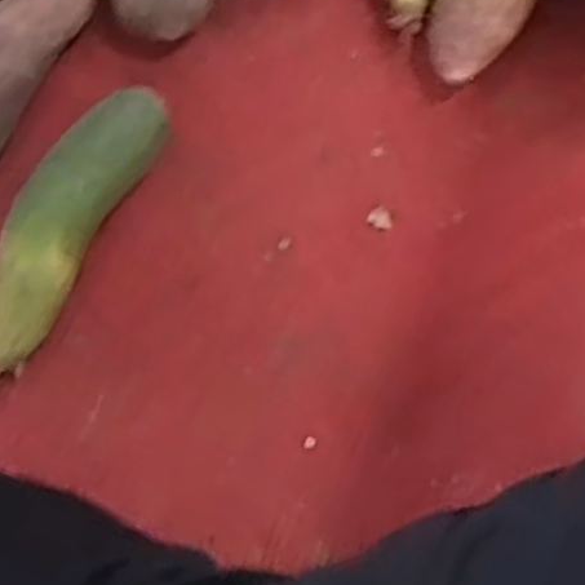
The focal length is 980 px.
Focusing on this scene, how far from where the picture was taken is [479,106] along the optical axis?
67.2 centimetres

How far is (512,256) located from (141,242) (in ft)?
0.839

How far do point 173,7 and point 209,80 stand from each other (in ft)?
0.242

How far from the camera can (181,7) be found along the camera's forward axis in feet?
2.053

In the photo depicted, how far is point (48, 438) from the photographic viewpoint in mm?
648

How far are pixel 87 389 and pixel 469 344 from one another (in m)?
0.258

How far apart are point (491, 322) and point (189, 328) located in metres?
0.206

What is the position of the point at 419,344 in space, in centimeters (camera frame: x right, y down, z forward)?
(8.6, 3.4, 67.1)

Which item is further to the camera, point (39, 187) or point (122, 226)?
point (122, 226)

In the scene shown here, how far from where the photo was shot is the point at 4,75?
0.628 m

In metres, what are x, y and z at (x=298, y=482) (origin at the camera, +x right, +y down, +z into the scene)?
(0.004, 0.122, 0.653)

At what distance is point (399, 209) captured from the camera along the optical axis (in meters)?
0.676

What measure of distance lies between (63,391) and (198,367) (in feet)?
0.293

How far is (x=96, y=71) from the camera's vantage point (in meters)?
0.676

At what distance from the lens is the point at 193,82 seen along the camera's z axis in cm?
68.5

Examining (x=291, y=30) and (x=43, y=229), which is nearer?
(x=43, y=229)

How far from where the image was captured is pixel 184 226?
0.675m

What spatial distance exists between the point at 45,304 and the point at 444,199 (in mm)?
277

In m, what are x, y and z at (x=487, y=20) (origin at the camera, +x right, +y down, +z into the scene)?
(0.130, -0.182, 0.636)

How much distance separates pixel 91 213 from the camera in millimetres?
631
